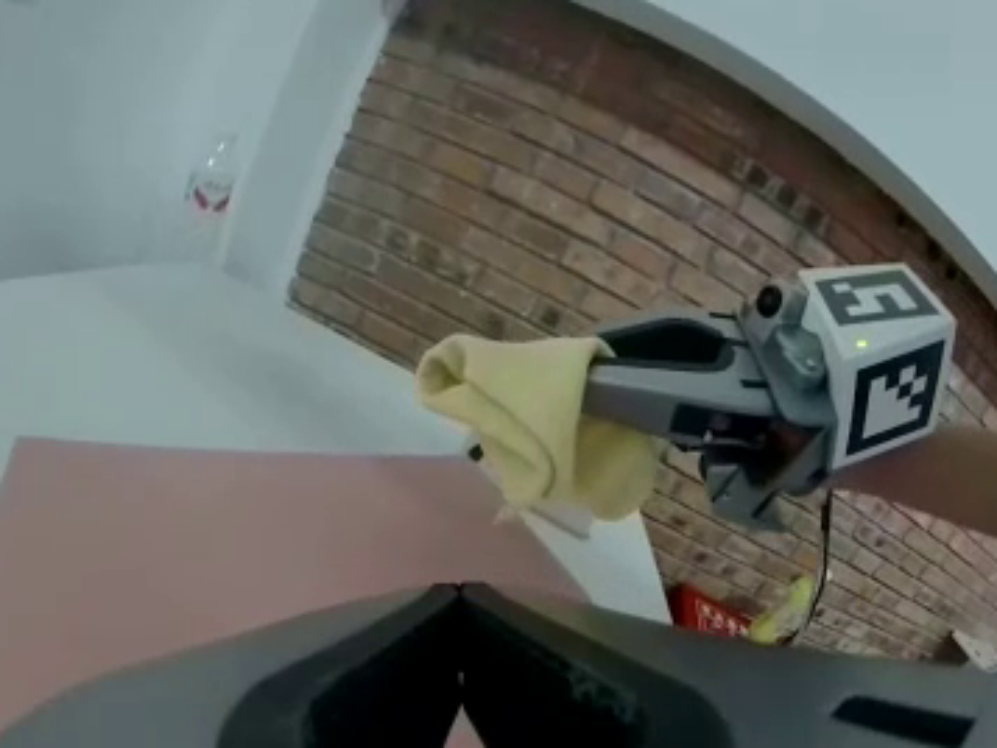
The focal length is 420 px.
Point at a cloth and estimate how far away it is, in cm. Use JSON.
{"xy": [518, 392], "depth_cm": 20.3}
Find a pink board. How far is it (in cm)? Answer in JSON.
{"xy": [118, 556], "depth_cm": 15.0}
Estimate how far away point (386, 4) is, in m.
0.628
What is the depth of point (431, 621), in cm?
9.1
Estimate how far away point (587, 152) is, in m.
0.673
